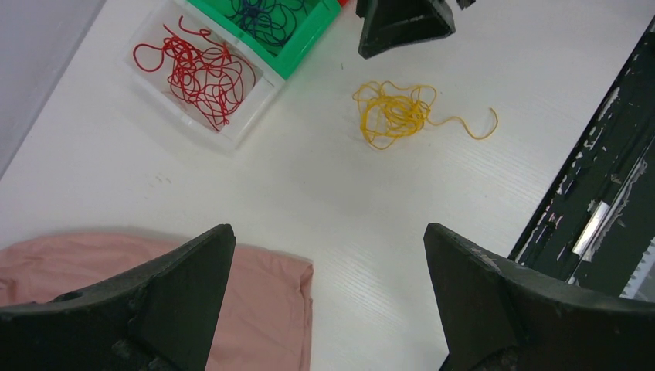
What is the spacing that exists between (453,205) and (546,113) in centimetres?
16.3

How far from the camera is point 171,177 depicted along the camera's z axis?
48.4cm

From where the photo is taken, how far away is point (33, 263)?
18.77 inches

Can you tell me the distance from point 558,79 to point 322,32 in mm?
306

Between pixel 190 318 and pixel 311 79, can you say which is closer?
pixel 190 318

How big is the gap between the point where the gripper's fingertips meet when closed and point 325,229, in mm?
297

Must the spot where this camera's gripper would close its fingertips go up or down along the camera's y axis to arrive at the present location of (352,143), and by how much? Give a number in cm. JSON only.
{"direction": "up", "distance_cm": 7.6}

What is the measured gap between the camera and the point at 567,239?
398mm

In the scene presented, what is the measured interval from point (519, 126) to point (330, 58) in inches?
10.37

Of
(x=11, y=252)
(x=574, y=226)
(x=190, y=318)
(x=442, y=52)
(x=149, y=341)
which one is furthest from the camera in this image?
(x=11, y=252)

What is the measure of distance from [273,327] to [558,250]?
36.8cm

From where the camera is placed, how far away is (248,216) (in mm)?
462

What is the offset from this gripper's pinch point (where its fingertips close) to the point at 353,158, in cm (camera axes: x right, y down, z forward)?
(2.9, -5.7, 29.7)

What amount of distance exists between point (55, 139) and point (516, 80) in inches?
26.77

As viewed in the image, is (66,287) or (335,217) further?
(66,287)

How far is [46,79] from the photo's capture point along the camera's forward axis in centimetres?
53.0

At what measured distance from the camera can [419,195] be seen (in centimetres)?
43.0

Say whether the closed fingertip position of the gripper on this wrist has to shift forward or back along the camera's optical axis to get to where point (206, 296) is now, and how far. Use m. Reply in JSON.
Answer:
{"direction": "back", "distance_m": 0.035}

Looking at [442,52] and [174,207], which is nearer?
[442,52]

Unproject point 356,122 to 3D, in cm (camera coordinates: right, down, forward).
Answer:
(3.1, -8.6, 45.0)

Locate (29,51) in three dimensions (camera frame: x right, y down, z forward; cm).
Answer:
(-45.5, -20.3, 49.7)

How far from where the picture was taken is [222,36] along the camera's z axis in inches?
15.98

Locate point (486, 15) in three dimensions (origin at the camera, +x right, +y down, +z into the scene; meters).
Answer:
(0.201, -0.226, 0.436)

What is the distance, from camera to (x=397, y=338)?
42.0cm

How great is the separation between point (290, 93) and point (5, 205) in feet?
1.60

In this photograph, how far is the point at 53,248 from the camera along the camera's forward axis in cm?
47.3

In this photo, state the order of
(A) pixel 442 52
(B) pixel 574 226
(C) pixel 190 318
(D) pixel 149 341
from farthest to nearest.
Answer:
(A) pixel 442 52 → (B) pixel 574 226 → (C) pixel 190 318 → (D) pixel 149 341
